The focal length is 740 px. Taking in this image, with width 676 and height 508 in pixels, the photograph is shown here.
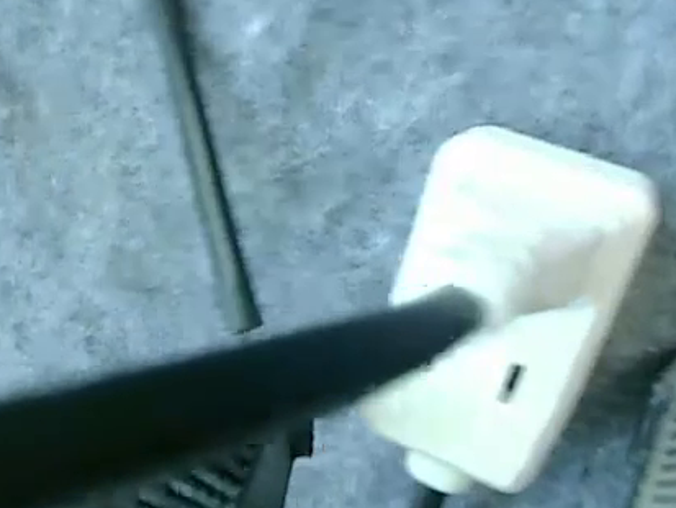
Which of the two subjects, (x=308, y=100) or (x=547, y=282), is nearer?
(x=547, y=282)

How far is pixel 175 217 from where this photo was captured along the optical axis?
0.438 feet

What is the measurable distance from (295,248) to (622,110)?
55 millimetres

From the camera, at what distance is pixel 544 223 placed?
93 mm

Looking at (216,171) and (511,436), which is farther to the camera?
(216,171)

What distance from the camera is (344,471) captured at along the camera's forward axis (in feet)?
0.437

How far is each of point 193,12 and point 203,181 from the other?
0.028 m

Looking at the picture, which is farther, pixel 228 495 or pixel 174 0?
pixel 174 0

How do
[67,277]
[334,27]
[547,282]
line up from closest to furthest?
[547,282]
[334,27]
[67,277]

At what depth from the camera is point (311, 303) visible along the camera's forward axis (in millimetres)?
127

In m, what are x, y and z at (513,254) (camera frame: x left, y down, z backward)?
(-0.021, 0.000, -0.090)

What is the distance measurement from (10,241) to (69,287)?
16 mm

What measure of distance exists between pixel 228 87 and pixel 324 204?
25 mm

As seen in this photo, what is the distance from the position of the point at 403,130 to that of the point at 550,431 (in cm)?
4.9

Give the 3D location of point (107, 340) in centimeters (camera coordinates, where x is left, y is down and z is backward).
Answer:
(4.6, 1.7, -14.7)

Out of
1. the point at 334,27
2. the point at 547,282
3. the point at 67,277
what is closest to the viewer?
the point at 547,282

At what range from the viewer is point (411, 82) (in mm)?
111

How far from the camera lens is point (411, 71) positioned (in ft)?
0.363

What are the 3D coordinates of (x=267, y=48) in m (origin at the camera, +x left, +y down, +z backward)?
(0.011, -0.033, -0.119)

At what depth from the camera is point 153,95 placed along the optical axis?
0.129 metres

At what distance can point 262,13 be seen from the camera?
0.386 ft

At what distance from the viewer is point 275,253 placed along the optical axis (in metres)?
0.127
